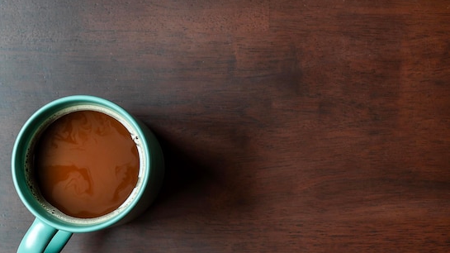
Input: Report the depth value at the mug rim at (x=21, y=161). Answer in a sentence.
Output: The mug rim at (x=21, y=161) sits about 18.5 inches away.
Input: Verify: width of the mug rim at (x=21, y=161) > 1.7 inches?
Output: yes
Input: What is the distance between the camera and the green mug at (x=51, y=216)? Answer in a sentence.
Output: It's 18.4 inches away.
